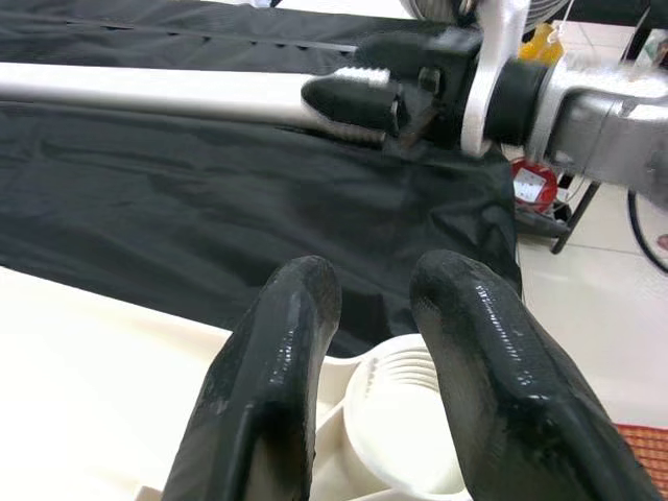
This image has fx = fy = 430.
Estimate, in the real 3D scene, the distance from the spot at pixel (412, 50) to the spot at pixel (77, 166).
Approx. 0.239 m
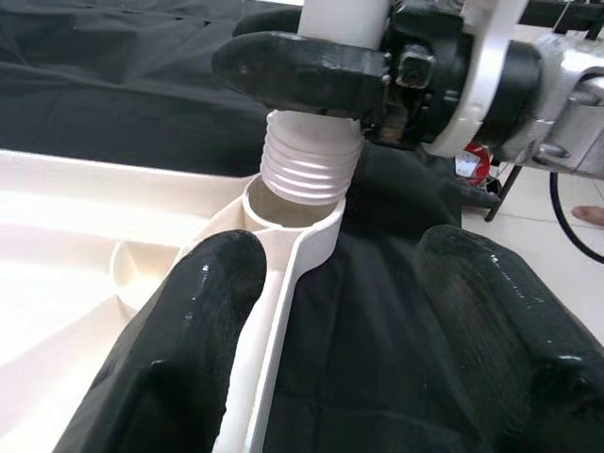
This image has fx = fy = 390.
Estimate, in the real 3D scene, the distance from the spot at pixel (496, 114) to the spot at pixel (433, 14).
Approx. 0.050 m
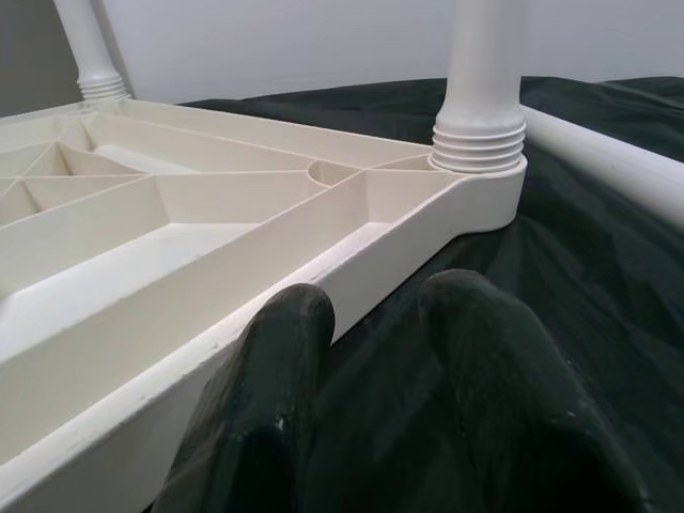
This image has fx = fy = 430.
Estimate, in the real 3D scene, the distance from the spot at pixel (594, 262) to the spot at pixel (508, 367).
Approx. 0.165 m
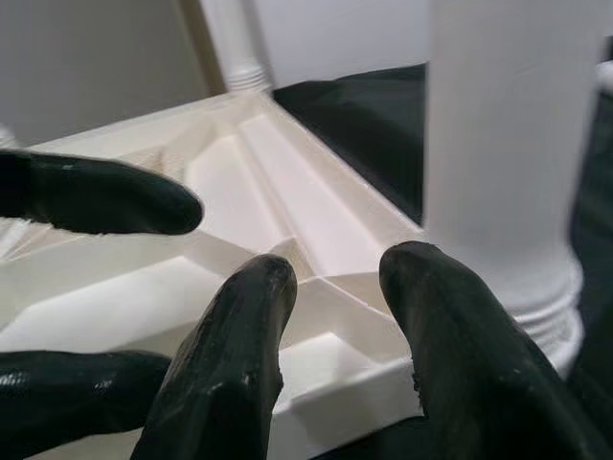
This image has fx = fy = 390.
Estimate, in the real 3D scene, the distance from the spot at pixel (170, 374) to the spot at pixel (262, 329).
Approx. 0.017 m
